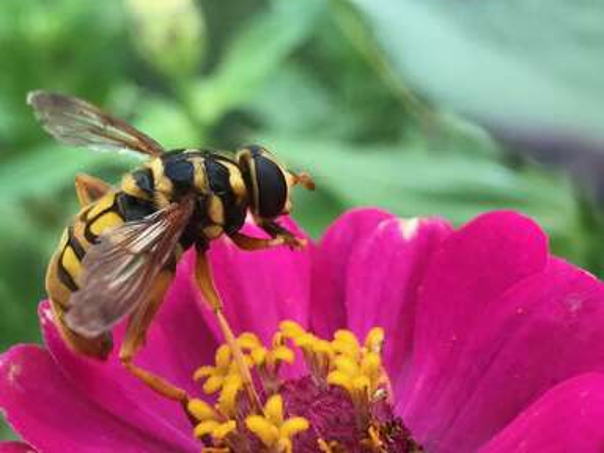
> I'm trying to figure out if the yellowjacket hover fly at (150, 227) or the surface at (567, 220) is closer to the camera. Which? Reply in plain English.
Comparing the yellowjacket hover fly at (150, 227) and the surface at (567, 220), the smaller distance from the camera belongs to the yellowjacket hover fly at (150, 227).
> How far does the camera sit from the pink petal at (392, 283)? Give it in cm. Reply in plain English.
The photo places the pink petal at (392, 283) at a depth of 11.6 centimetres.
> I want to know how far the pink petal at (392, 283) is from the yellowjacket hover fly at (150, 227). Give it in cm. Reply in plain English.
Straight-line distance, the pink petal at (392, 283) to the yellowjacket hover fly at (150, 227): 1.7 centimetres.
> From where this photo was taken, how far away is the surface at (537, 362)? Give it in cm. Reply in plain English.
The surface at (537, 362) appears at a camera distance of 10.5 centimetres.
